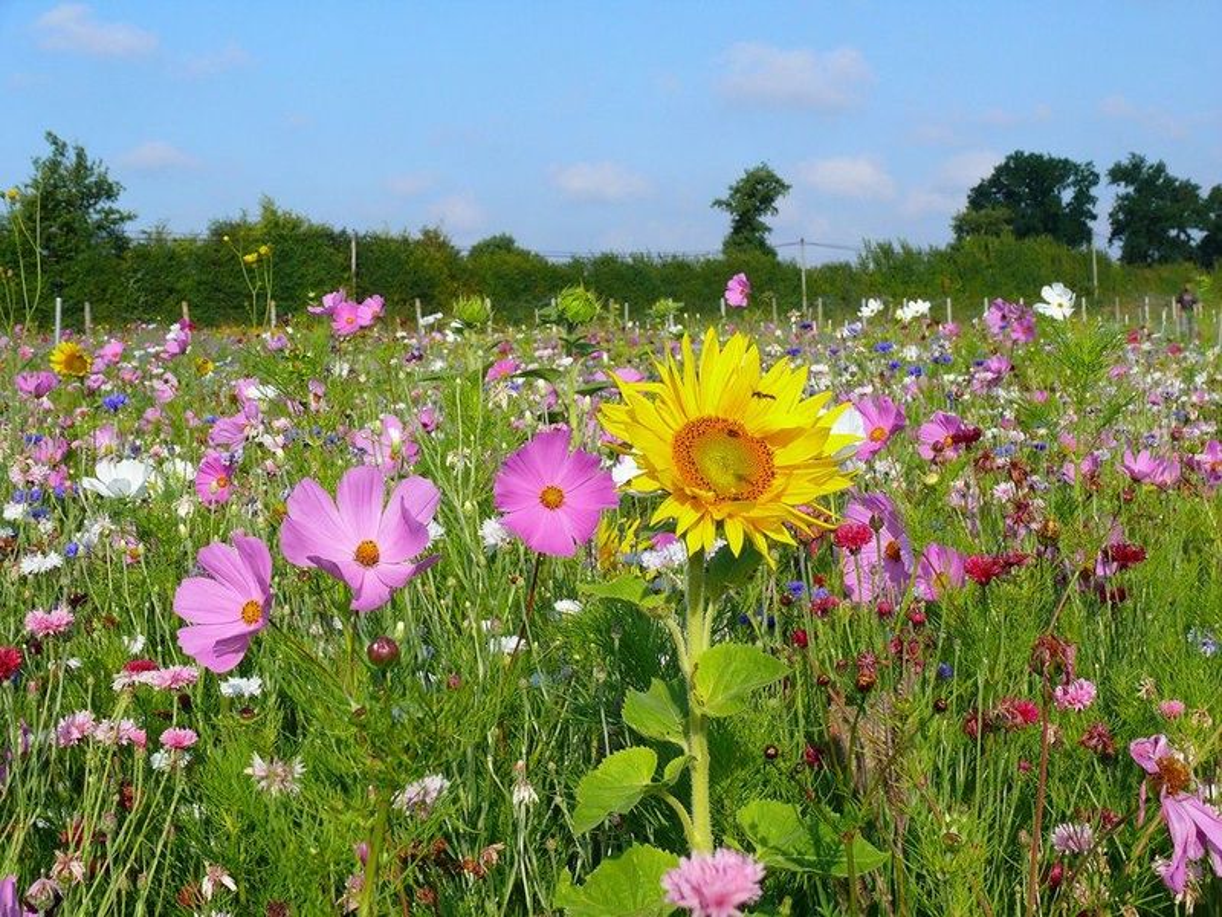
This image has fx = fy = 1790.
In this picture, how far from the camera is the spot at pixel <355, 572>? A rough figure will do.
Around 1.02 m.
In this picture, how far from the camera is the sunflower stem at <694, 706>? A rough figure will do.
Around 0.96 m.
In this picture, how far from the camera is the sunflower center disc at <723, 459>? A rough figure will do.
Around 0.98 m.
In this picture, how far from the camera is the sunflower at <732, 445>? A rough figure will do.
Around 0.99 m.
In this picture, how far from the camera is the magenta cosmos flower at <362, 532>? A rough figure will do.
Around 1.05 m.
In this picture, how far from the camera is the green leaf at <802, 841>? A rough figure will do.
Around 0.96 m.
